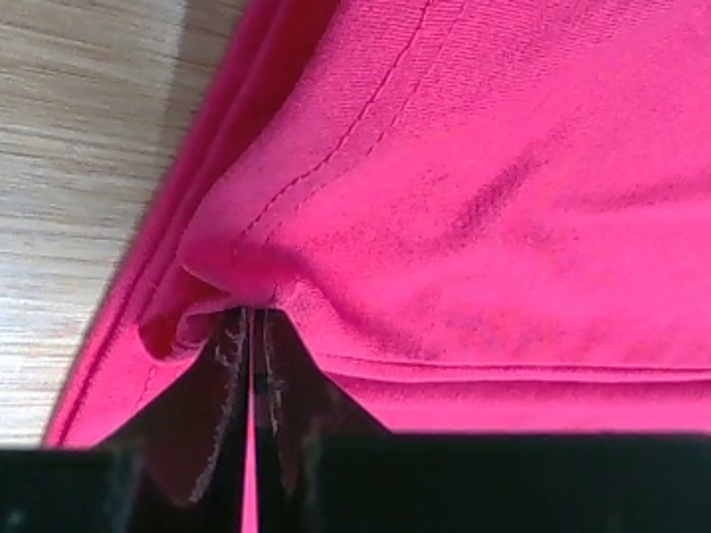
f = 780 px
[request] Depth reading at point column 137, row 423?
a: 6 inches
b: 3 inches
[reply] b
[request] Which of these two is further from the camera: point column 157, row 228, point column 577, row 391?
a: point column 157, row 228
b: point column 577, row 391
[reply] b
[request] What's the spatial distance between point column 137, row 423 and point column 84, row 82?
a: 2 inches
b: 9 inches
c: 4 inches
[reply] a
[request] I need to know: is point column 292, row 74 nearer the camera than point column 591, row 88 is?
a: Yes
b: No
[reply] a
[request] Depth to point column 84, row 82, please.
a: 10 inches
b: 7 inches
c: 3 inches
d: 5 inches
[reply] d
[request] Could you tell me how far apart point column 212, row 141 and point column 591, row 88 really are? No need to be exact.
[reply] 3 inches
[request] What depth would a depth sensor at the camera report for point column 212, row 141?
a: 22 inches
b: 5 inches
c: 2 inches
d: 11 inches
[reply] b
